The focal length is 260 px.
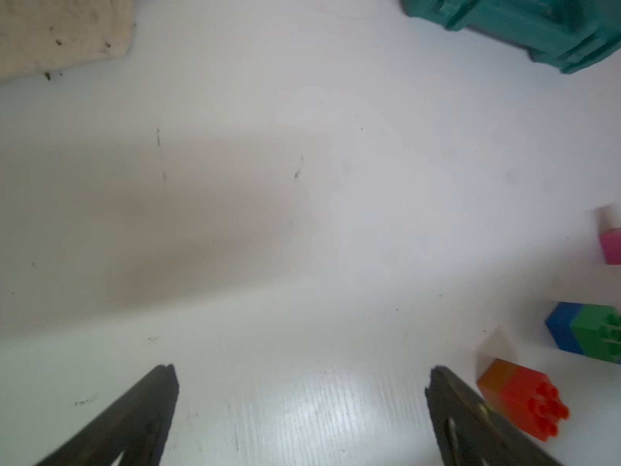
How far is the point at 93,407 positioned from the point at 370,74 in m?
0.298

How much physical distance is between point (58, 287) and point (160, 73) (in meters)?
0.142

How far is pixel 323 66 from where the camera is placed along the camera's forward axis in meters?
0.217

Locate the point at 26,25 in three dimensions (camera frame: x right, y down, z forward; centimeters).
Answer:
(-16.6, -11.3, 14.5)

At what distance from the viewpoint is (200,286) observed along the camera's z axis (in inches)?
6.64

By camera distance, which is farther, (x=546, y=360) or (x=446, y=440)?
(x=546, y=360)

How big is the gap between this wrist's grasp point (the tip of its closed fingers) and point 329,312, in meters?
0.100

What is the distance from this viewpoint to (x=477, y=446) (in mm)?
71

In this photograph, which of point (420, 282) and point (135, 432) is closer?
point (135, 432)

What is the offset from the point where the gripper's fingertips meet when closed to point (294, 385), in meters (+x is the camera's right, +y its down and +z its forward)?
(-0.008, 0.049, 0.085)

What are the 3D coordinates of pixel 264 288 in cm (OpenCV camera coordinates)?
(-3.3, 3.6, 18.1)

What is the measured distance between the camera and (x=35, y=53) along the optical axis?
14.5 cm

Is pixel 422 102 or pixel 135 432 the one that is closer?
pixel 135 432

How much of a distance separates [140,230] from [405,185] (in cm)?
20.5

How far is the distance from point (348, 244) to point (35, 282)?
19.8 centimetres

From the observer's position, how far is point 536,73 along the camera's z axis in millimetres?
301

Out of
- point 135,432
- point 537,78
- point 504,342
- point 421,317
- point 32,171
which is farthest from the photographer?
point 537,78

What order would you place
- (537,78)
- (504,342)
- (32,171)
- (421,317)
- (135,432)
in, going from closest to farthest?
(135,432)
(32,171)
(421,317)
(504,342)
(537,78)

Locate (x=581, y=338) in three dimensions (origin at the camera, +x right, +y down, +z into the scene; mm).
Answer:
(239, 88, 238)

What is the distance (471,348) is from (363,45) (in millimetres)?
266

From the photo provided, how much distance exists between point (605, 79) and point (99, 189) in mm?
562

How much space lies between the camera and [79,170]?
0.155 m

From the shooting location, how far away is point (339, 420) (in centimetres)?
18.7

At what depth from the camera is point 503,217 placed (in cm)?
25.8

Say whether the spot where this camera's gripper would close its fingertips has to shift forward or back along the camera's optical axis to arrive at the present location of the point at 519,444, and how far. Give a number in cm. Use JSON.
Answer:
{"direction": "back", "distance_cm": 3.3}

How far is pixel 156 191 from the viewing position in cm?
16.7

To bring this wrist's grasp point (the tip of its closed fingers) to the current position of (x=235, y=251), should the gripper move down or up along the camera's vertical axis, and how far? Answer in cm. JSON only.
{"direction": "up", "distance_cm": 3.8}
